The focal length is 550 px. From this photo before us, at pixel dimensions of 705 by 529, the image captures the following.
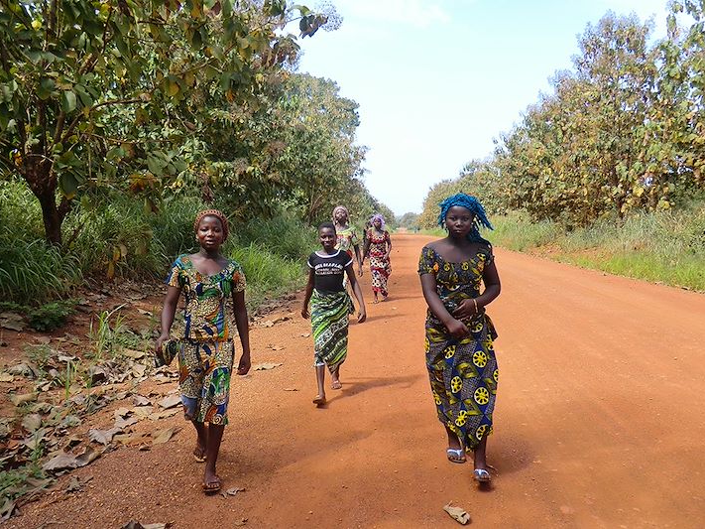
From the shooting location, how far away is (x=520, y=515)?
313 centimetres

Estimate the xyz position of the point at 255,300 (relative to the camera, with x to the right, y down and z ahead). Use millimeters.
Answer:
(-1824, 670, 10405)

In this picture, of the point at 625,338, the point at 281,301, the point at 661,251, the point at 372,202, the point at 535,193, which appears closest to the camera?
the point at 625,338

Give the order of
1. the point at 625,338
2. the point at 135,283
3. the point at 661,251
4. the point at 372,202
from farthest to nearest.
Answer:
the point at 372,202 → the point at 661,251 → the point at 135,283 → the point at 625,338

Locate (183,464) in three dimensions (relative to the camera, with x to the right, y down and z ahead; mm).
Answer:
(-1188, 1412, 3911)

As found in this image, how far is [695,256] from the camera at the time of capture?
1203cm

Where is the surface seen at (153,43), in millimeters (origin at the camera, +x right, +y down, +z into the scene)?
(-2167, -2406, 6038)

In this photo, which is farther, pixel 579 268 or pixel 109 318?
pixel 579 268

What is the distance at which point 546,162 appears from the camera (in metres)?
20.0

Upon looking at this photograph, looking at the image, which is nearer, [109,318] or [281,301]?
[109,318]

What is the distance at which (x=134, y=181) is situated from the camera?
175 inches

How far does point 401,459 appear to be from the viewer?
12.7 ft

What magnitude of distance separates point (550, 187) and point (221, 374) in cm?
1879

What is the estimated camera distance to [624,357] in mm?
6055

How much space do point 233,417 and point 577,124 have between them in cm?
1651

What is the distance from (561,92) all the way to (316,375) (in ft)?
80.5

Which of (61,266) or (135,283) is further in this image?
(135,283)

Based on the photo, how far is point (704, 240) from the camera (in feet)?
39.8

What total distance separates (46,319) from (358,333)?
12.9 ft

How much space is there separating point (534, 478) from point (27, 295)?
611cm

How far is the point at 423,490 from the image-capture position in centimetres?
343

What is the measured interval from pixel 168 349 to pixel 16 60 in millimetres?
2157

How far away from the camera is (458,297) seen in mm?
3654
